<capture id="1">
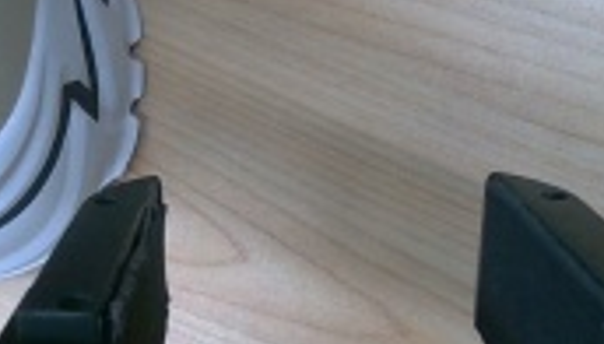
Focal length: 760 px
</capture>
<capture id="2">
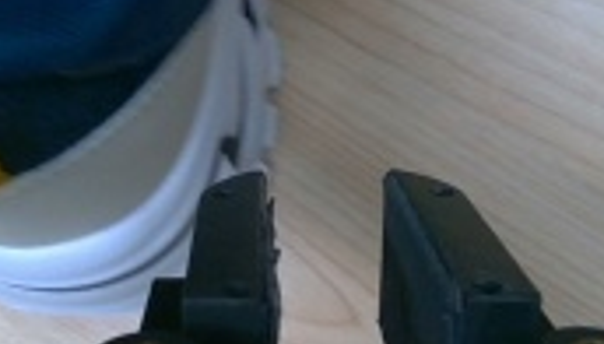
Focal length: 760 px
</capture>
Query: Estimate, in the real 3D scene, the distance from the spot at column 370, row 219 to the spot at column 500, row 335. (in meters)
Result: About 0.101 meters.
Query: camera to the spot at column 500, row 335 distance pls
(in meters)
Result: About 0.075 meters.
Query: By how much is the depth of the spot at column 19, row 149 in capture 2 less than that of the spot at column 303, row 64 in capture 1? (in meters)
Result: 0.099 meters.
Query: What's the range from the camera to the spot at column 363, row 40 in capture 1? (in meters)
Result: About 0.177 meters.
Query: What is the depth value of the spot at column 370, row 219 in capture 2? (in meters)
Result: About 0.176 meters.
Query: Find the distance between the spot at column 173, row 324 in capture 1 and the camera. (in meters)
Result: About 0.177 meters.
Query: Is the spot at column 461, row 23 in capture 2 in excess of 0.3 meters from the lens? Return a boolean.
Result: False
